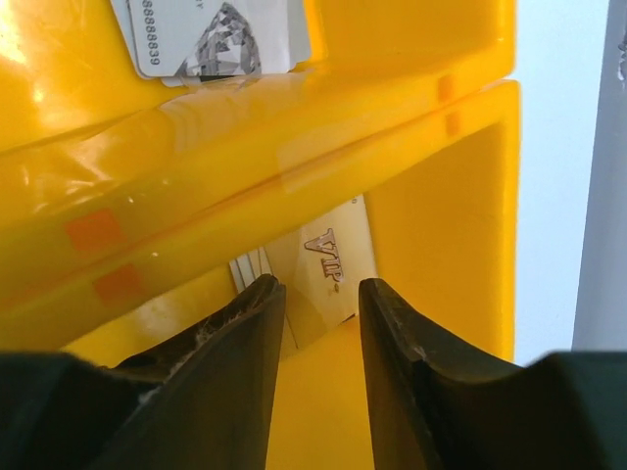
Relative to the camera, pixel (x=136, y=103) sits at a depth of 133 millimetres.
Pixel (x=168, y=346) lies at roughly 84 millimetres from the camera.
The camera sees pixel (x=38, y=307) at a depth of 63 millimetres.
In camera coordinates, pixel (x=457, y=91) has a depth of 110 millimetres.
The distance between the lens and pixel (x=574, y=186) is 353 millimetres.
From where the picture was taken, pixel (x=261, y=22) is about 144 millimetres away.
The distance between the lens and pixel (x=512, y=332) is 167 millimetres.
